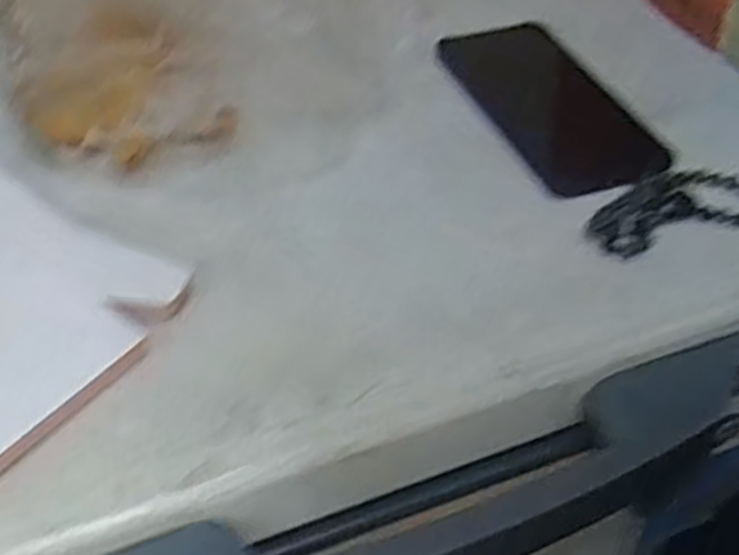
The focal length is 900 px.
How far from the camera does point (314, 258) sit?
0.452 meters

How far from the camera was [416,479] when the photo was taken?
40.6cm

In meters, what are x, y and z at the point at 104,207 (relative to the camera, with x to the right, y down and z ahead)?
(-0.138, -0.036, 0.469)

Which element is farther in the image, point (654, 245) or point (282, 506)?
point (654, 245)

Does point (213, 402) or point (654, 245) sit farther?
point (654, 245)

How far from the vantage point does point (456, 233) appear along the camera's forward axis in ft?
1.544

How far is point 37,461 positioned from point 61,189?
0.567 ft

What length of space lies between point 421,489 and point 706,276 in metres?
0.176

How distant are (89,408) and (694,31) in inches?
18.80

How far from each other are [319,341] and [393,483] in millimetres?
72

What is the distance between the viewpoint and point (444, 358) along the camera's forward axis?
410 millimetres

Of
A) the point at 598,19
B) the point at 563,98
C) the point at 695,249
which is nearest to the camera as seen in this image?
the point at 695,249

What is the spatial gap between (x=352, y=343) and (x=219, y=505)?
97 mm

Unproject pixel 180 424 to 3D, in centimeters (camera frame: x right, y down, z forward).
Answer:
(-7.9, 6.1, 37.5)

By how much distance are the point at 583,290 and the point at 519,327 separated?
1.67 inches

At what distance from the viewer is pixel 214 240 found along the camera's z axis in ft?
1.483

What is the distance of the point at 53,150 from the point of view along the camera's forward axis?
493 mm

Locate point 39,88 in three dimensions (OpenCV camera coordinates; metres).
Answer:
(-0.178, -0.102, 0.487)

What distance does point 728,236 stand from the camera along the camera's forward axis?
46.7cm

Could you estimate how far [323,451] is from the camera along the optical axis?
14.73 inches

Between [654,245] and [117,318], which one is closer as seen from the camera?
[117,318]

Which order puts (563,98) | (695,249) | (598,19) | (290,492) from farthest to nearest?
(598,19), (563,98), (695,249), (290,492)

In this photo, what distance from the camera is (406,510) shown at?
0.415 meters
